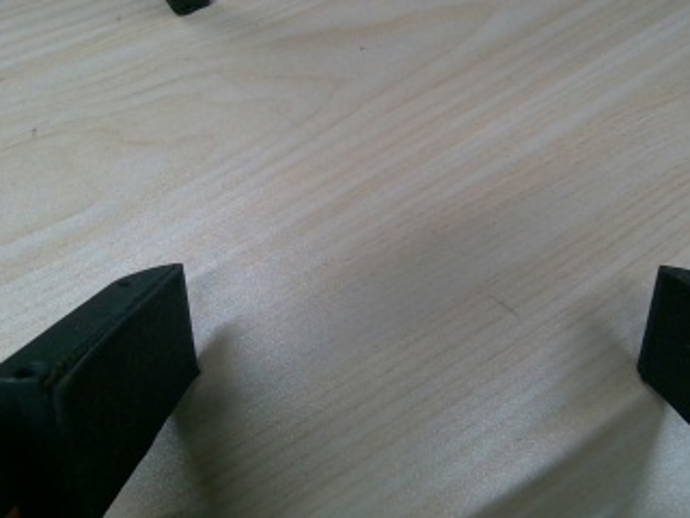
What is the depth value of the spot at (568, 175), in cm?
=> The depth is 14.7 cm.
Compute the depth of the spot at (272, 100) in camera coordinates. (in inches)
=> About 6.5 in.
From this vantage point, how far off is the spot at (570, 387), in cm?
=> Somewhere near 12.0 cm.
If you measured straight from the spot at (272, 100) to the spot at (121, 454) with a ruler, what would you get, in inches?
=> Looks like 5.0 in.
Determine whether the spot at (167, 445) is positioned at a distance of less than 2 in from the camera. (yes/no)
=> No.
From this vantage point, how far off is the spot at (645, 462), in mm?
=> I'd say 110 mm.
